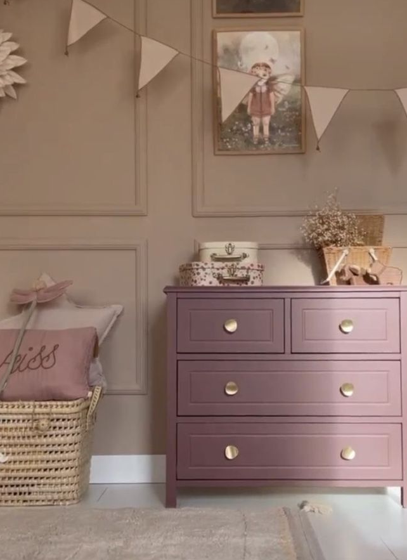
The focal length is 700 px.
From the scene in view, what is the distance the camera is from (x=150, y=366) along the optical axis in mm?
3132

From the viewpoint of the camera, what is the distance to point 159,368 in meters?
3.13

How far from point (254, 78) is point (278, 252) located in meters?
0.76

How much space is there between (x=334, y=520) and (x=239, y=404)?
20.7 inches

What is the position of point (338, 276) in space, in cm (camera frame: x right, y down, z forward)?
(56, -1, 289)

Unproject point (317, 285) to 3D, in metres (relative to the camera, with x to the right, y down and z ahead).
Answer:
(0.46, 0.02, 2.85)

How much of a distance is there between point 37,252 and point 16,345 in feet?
1.77

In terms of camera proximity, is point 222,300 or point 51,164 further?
point 51,164

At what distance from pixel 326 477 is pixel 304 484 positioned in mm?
83

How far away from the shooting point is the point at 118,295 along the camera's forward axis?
3147 mm

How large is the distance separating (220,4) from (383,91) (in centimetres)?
84

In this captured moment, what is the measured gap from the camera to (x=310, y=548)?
1939mm

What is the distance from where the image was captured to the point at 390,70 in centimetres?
314

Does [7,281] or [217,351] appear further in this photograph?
[7,281]

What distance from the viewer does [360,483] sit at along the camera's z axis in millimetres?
2592

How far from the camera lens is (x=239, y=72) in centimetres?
297

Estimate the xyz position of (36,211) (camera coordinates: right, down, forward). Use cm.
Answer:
(-75, -31, 316)

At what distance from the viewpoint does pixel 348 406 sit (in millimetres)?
2607

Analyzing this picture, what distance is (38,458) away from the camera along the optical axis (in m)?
2.64

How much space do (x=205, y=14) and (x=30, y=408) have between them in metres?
1.89
